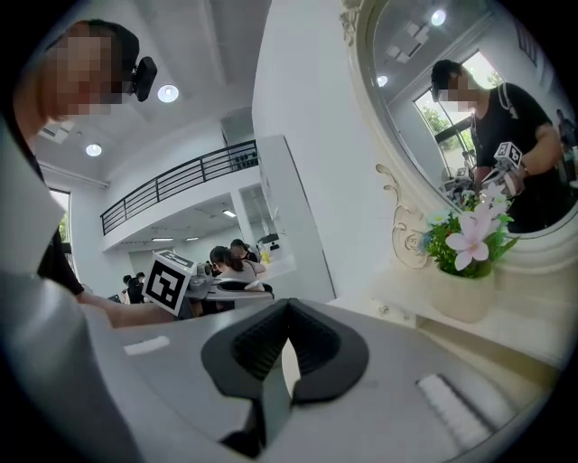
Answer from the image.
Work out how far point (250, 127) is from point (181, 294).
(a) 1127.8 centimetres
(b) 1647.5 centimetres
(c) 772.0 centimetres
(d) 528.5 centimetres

d

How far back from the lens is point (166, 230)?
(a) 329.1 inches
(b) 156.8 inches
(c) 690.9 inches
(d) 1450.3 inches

b

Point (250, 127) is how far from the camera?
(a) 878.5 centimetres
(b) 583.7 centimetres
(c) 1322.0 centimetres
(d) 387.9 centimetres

d

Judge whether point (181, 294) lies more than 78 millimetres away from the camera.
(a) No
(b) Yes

b

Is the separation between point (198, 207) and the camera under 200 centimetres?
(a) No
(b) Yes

a

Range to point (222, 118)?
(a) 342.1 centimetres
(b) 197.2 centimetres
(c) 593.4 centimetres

a

